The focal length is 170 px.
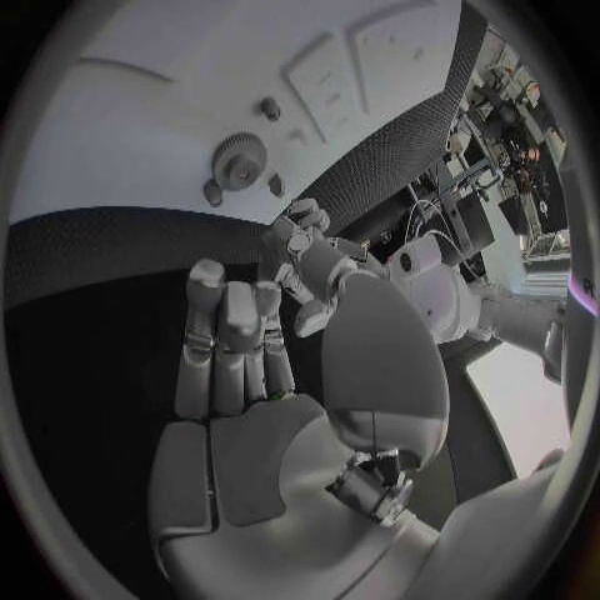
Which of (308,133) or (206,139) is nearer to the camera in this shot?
(206,139)

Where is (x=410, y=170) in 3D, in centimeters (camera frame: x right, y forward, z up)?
(34.5, 37.7, 31.0)

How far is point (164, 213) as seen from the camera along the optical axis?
0.156 metres

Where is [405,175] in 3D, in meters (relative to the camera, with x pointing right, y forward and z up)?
(0.340, 0.399, 0.307)

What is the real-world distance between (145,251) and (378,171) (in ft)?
1.560

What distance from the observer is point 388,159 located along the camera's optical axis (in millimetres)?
290

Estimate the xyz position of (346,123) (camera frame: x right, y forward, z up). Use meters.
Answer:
(0.066, 0.165, 0.182)

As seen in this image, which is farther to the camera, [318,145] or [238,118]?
[318,145]

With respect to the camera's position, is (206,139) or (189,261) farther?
(189,261)

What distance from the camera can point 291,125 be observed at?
0.146 m

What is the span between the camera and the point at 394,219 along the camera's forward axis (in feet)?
3.705

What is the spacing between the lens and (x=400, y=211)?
3.529 feet

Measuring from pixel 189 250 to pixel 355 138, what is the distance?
0.307 metres

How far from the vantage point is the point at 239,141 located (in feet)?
0.418

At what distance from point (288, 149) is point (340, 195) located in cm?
22.7

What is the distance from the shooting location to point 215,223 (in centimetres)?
23.5

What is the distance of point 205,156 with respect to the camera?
129mm

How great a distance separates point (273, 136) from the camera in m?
0.150

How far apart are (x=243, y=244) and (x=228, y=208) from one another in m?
0.132

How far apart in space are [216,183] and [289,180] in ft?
0.384

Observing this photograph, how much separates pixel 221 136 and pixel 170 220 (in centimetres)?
11.3

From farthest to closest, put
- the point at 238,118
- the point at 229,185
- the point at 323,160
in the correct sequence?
1. the point at 323,160
2. the point at 229,185
3. the point at 238,118

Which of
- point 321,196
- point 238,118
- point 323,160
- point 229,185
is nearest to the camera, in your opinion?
point 238,118
